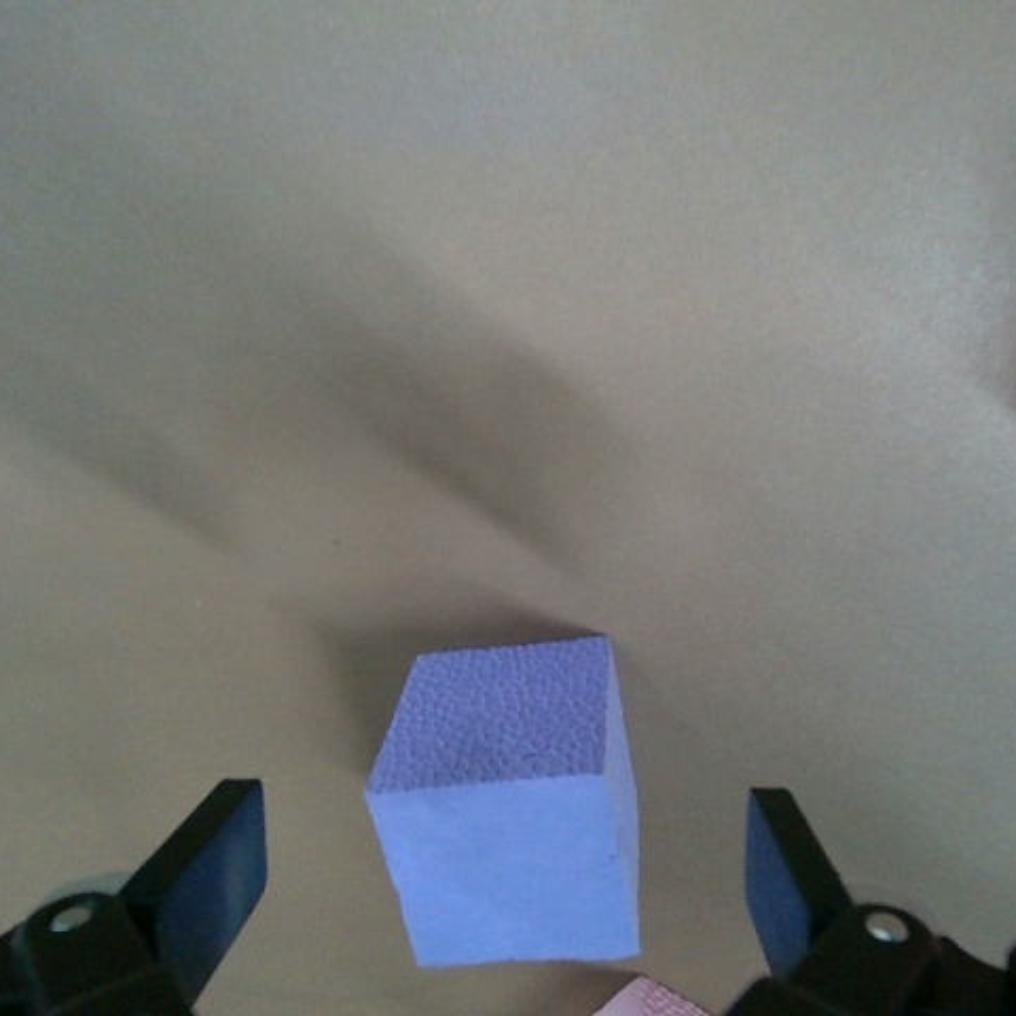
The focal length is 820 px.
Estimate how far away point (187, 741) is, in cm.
27.3
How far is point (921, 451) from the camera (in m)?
0.214
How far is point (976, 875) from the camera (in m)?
0.268
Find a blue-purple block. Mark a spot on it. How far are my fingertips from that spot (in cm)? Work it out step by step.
Where the fingertips would meet: pixel (507, 827), depth ≈ 16.4 cm
Blue-purple block: pixel (502, 792), depth ≈ 19.5 cm
Ahead = object depth - fingertip depth = 19.5 - 16.4 = 3.1 cm
Right of the fingertips ≈ -0.3 cm
Down from the fingertips ≈ 0.4 cm
Straight-line distance = √(ahead² + right² + down²) = √(3.1² + (-0.3)² + 0.4²) = 3.1 cm
